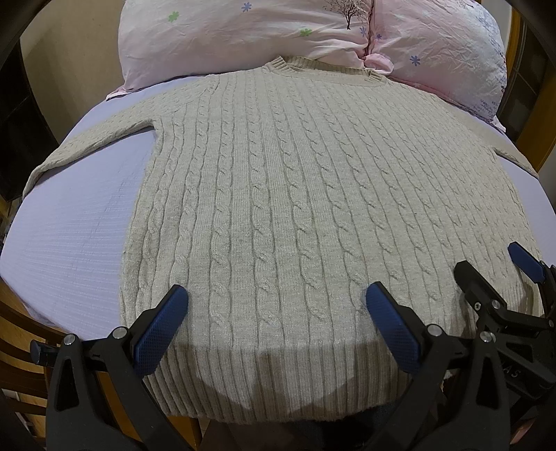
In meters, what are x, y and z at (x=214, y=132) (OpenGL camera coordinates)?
(-0.057, 0.087, -0.177)

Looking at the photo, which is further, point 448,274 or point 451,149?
point 451,149

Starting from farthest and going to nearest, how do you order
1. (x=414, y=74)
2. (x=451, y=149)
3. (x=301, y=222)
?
(x=414, y=74) → (x=451, y=149) → (x=301, y=222)

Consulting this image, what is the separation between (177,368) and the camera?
0.274 feet

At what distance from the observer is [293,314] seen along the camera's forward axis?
0.328ft

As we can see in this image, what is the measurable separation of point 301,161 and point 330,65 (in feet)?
0.954

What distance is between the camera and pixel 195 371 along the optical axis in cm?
8.4

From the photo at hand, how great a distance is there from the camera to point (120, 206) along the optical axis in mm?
142

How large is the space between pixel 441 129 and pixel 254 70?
30.6cm

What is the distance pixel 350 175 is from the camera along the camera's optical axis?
14.9 cm

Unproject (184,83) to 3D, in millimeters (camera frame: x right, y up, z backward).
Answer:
(-154, 240, -274)

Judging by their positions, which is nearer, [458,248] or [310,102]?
[458,248]

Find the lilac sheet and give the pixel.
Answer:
[76, 222]

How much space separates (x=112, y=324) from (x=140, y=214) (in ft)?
0.253

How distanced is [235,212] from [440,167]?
0.196 meters

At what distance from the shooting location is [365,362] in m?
0.086

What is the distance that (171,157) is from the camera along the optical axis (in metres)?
0.157

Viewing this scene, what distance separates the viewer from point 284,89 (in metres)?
0.237
